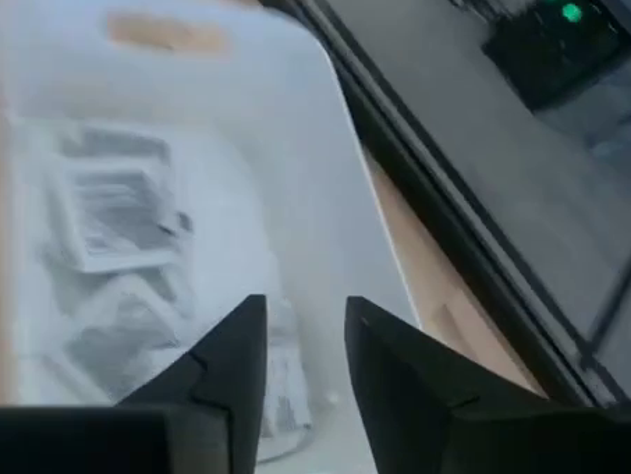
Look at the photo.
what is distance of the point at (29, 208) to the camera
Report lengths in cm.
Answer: ~19.1 centimeters
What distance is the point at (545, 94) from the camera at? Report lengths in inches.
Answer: ~98.4 inches
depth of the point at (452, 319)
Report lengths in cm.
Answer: ~31.2 centimeters
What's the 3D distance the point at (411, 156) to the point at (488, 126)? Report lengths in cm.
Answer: ~210.7 centimeters
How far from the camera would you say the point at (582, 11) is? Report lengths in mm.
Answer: ~2322 millimeters
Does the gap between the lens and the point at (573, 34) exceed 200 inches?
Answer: no
